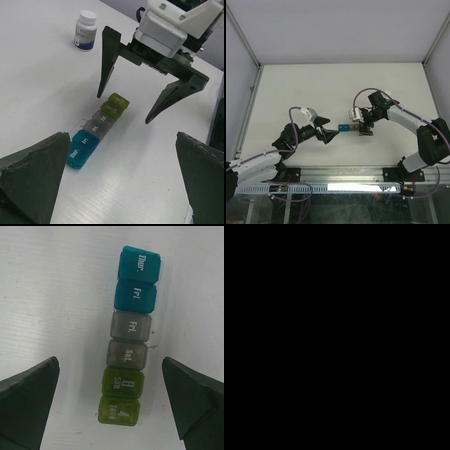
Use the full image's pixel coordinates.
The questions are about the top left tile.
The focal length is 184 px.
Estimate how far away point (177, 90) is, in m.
0.24
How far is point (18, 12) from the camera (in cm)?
50.6
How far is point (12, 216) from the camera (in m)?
0.08
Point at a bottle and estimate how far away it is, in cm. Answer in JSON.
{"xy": [85, 31], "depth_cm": 43.4}
